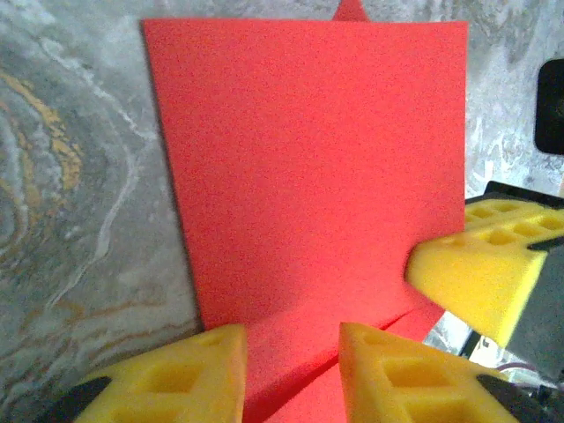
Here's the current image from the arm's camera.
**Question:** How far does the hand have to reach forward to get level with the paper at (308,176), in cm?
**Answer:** 2.0 cm

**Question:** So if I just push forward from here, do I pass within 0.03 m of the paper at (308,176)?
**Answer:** No

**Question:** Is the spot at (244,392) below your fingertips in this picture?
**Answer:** Yes

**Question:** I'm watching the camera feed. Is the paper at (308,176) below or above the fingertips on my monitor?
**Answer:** Above

